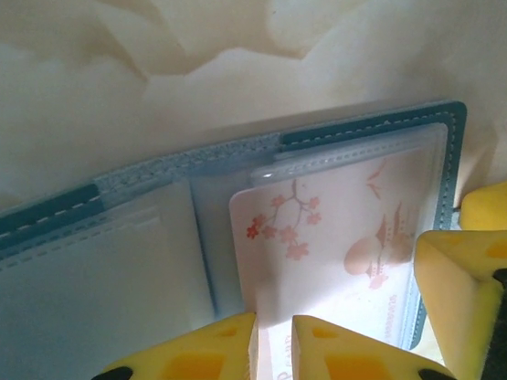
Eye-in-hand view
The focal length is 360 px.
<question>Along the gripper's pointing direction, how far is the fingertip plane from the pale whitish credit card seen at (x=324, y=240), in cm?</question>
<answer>1.1 centimeters.</answer>
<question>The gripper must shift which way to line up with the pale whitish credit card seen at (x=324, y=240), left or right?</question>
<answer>Right.</answer>
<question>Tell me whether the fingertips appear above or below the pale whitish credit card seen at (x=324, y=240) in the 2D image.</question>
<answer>Below.</answer>
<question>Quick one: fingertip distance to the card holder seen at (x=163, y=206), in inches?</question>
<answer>1.7 inches.</answer>
